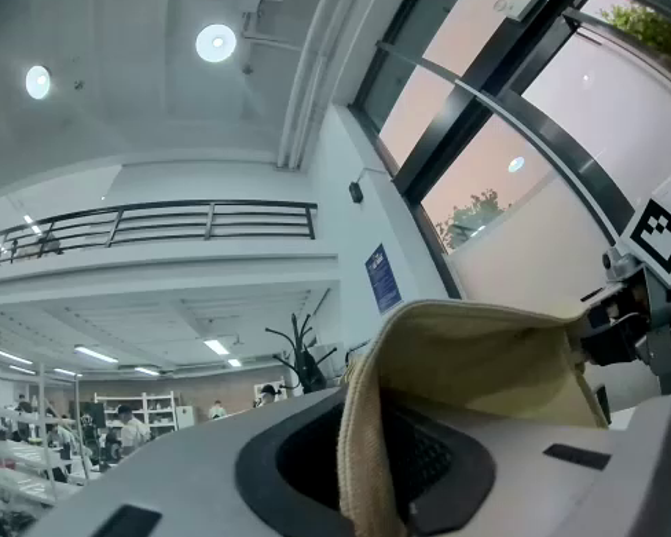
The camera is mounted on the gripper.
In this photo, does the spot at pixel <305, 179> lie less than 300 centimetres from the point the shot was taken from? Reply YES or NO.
NO

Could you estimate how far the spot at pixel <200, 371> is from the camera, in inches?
approximately 185.3 inches

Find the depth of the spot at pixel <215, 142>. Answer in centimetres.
approximately 296.2 centimetres

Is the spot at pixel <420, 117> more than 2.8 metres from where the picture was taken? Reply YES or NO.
NO

